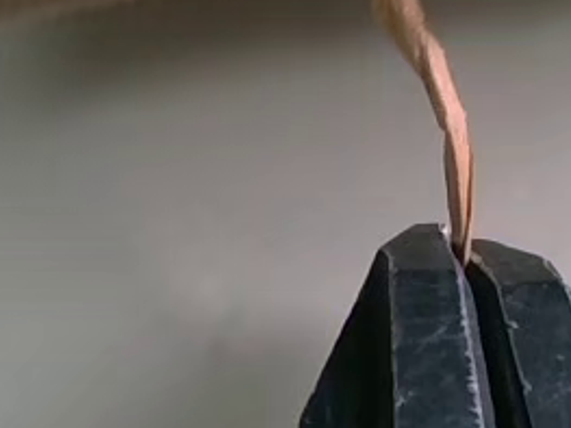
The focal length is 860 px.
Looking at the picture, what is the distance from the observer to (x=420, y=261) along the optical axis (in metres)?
0.080

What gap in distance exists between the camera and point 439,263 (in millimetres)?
79

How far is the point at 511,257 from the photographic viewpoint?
0.080 metres

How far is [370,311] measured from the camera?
75mm

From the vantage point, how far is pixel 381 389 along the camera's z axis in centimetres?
6.6
